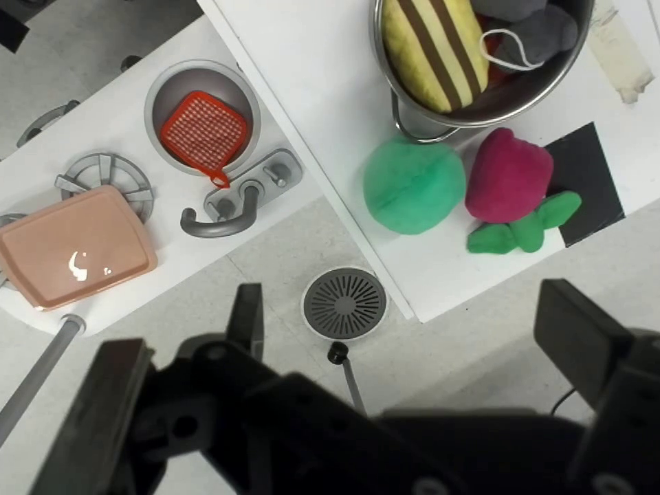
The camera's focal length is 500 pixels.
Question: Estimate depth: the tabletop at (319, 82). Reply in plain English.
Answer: The depth of the tabletop at (319, 82) is 0.34m.

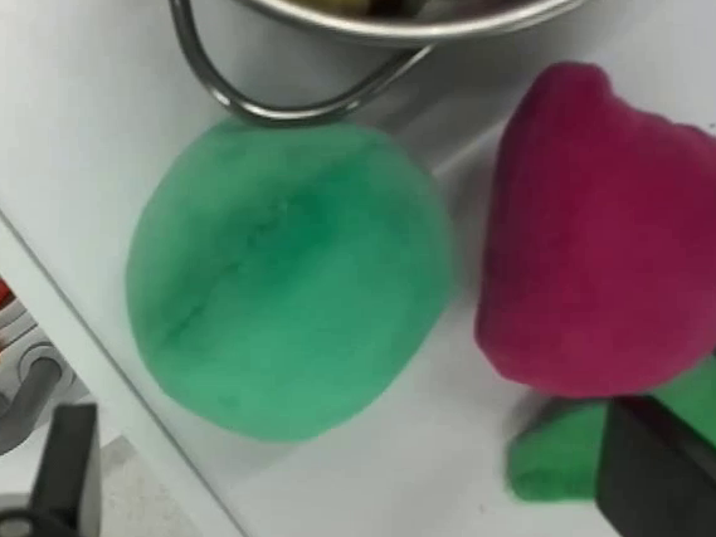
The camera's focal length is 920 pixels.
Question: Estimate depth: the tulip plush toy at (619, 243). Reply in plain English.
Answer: The depth of the tulip plush toy at (619, 243) is 0.19m.

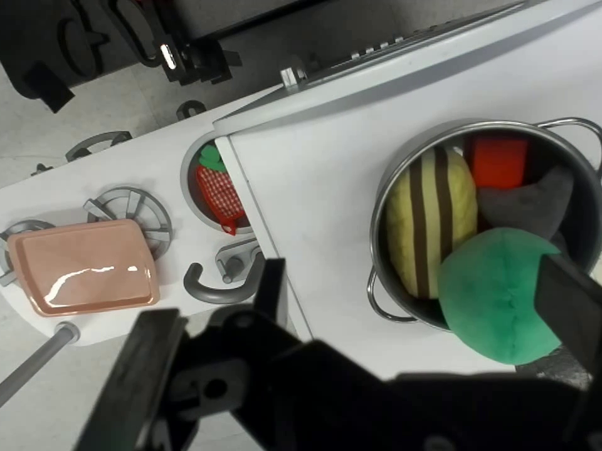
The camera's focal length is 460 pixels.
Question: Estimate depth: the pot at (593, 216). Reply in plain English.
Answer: The depth of the pot at (593, 216) is 0.23m.

